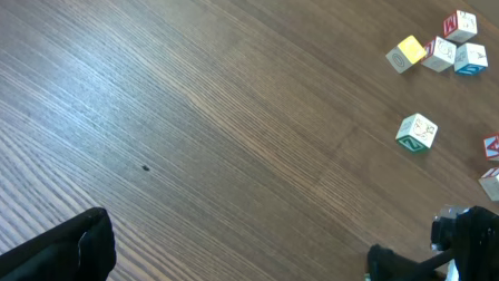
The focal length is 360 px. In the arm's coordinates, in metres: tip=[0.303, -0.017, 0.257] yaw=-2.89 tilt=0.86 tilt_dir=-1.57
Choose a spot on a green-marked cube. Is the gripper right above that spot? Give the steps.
Green-marked cube: at (419, 129)
Where the gripper would land: (208, 236)
Offset right in the image: about 0.219 m
Offset up in the image: about 0.113 m
Image right, in the arm's axes = (cos(yaw), sin(yaw)) = (cos(-2.89), sin(-2.89)) = (-0.969, -0.249)
Image up, in the arm's axes = (-sin(yaw), cos(yaw)) = (0.249, -0.969)
Move = offset right * image right + offset up * image up = 0.219 * (-0.969, -0.249) + 0.113 * (0.249, -0.969) = (-0.184, -0.164) m
New position = tip + move = (0.303, -0.017) + (-0.184, -0.164) = (0.119, -0.181) m
Distance to move = sqrt((-0.184)^2 + (-0.164)^2) = 0.246 m
Lined up (within 0.02 m)? 0.246 >= 0.02, so no
